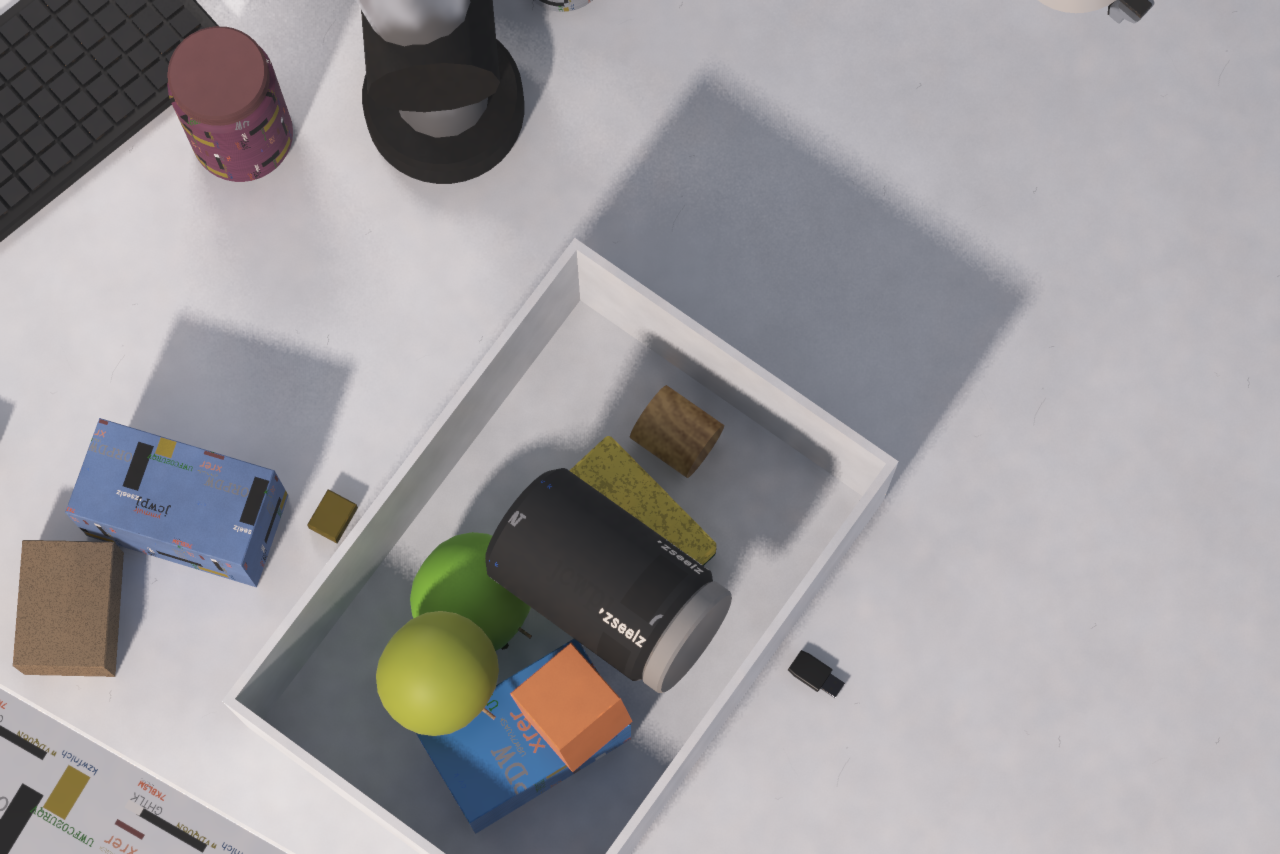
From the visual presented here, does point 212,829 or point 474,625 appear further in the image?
point 212,829

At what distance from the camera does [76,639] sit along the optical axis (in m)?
1.865

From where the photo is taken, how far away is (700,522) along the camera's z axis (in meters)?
1.921

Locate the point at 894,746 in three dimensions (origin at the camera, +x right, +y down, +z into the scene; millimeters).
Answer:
(172, 216, 1887)

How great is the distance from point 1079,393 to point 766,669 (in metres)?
0.293

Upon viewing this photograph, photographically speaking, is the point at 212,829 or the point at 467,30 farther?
the point at 212,829

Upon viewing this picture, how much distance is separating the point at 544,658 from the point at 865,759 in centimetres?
23.3

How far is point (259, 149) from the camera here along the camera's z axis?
193.0cm

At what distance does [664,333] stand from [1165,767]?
0.447 m

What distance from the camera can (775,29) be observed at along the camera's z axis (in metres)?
2.012

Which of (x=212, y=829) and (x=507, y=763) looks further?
(x=212, y=829)

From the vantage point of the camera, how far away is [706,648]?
6.233 ft

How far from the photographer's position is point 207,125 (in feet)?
6.163

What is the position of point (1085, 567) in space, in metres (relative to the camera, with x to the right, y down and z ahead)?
(0.306, 0.096, 1.916)

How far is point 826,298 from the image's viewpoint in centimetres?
196.3

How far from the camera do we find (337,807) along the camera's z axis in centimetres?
187.7

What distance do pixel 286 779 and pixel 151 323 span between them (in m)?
0.336
